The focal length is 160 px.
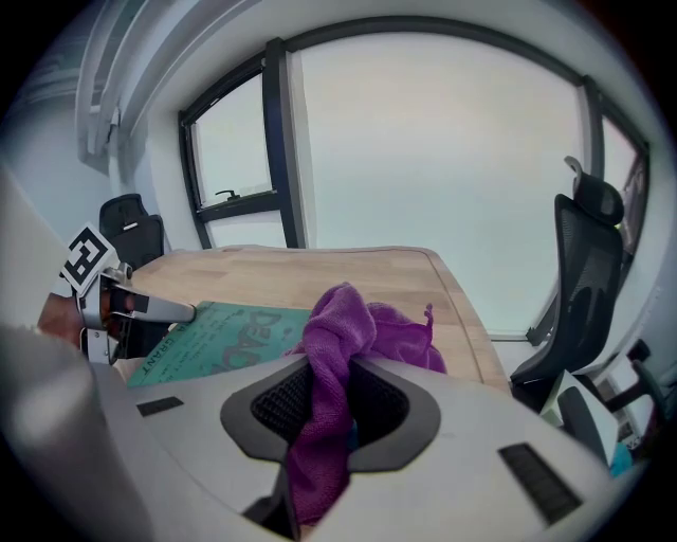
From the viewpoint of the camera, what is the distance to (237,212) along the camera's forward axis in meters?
0.900

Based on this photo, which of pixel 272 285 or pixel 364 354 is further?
pixel 272 285

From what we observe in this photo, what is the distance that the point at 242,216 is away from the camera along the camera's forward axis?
916 millimetres

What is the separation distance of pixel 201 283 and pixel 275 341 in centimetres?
34.9

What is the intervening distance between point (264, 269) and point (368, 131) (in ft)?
2.327

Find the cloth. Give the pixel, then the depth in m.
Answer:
(332, 318), 0.092 m

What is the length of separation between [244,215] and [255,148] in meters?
0.410

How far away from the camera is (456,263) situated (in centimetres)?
70.5

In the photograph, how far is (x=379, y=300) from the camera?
0.237 meters

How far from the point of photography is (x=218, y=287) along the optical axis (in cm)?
31.1

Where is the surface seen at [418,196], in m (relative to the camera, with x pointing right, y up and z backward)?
(0.362, 0.357, -0.624)

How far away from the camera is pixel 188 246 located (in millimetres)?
1000

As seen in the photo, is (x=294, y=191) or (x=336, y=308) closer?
(x=336, y=308)

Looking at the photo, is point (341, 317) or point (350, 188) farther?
point (350, 188)

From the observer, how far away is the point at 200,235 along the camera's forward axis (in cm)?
107.4

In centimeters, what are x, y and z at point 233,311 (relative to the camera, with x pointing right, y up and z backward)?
(-13.3, -4.5, -18.2)

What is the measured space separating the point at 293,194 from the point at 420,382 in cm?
83.7

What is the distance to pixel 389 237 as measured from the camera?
76.1 centimetres
